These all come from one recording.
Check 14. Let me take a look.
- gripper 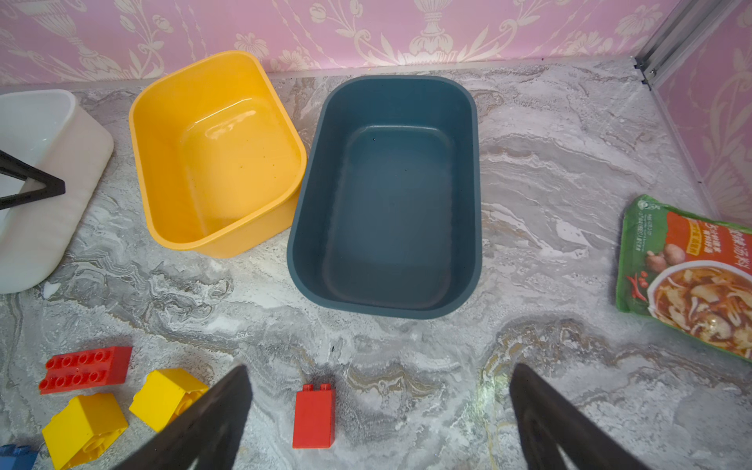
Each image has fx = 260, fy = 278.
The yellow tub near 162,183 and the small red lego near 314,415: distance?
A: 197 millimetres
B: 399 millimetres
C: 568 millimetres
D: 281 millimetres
D: 281 millimetres
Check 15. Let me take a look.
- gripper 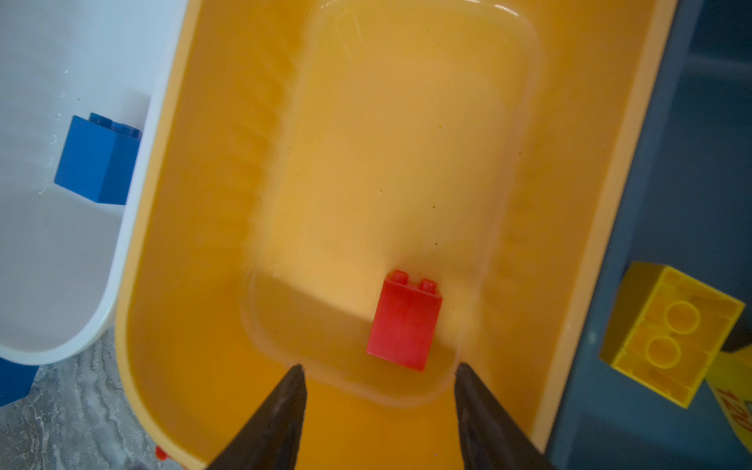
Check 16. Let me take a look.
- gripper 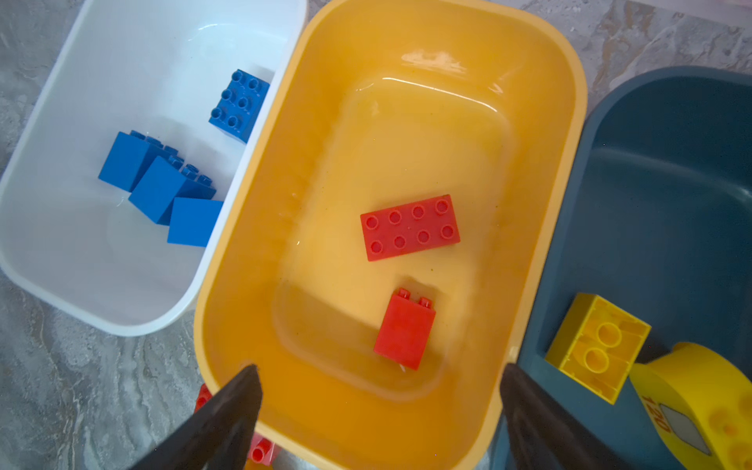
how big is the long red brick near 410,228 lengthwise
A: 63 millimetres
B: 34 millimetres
A: 63 millimetres
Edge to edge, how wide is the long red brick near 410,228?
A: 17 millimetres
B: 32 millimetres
B: 32 millimetres
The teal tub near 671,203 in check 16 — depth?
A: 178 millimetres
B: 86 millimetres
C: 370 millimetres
A: 178 millimetres
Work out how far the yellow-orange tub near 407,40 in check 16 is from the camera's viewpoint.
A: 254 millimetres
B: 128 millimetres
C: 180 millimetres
C: 180 millimetres
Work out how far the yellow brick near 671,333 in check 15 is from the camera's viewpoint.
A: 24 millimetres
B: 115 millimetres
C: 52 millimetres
B: 115 millimetres
